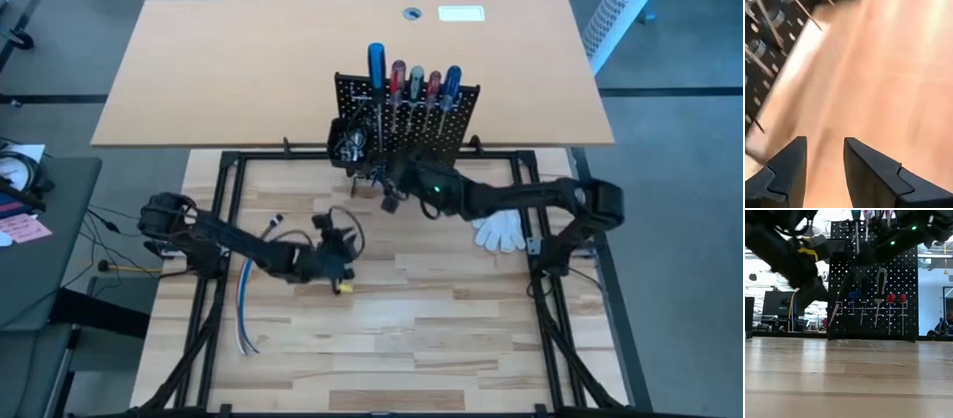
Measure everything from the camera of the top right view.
### Find the depth of point column 790, row 165. Report lengths in cm. No need to be exact.
approximately 7 cm

### Measured from the camera, is point column 821, row 117 farther than point column 916, row 93?
yes

### How far do you reckon point column 781, row 66 is from point column 798, row 72? Report lengths in cm. No need to be exact.
approximately 4 cm

### nearer the camera? point column 822, row 120 or point column 798, row 72
point column 822, row 120

### Point column 781, row 66 is how far from the camera? Report lengths in cm. No need to be exact.
approximately 30 cm

### distance camera point column 750, row 165
Report lengths in cm. No need to be exact.
approximately 29 cm

### What distance is there between point column 750, row 165 and point column 821, row 117? Report lengths in cm. No need to be exact.
approximately 12 cm

